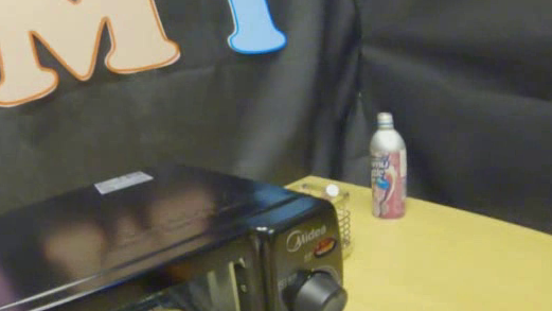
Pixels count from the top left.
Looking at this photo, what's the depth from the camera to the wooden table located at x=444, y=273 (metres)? 0.40 m
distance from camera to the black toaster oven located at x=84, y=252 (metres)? 0.14 m
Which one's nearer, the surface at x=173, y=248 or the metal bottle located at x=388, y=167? The surface at x=173, y=248
